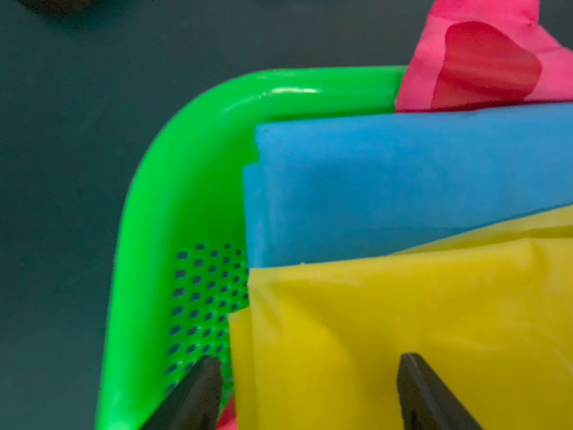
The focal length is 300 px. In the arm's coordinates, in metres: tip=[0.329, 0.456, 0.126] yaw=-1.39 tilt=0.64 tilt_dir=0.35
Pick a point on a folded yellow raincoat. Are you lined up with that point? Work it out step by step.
Folded yellow raincoat: at (469, 338)
Where the gripper would land if lowered straight down: (313, 382)
Gap right in the image ≈ 0.049 m
Gap up in the image ≈ 0.012 m
Image right, in the arm's axes = (cos(yaw), sin(yaw)) = (cos(-1.39), sin(-1.39)) = (0.180, -0.984)
Image up, in the arm's axes = (-sin(yaw), cos(yaw)) = (0.984, 0.180)
Move = gap right × image right + gap up × image up = 0.049 × (0.180, -0.984) + 0.012 × (0.984, 0.180) = (0.021, -0.046) m
Target = tip + move = (0.329, 0.456) + (0.021, -0.046) = (0.350, 0.410) m
Length of the move = √(0.021² + (-0.046)²) = 0.051 m
Lined up (within 0.02 m)? 0.051 ≥ 0.02, so no
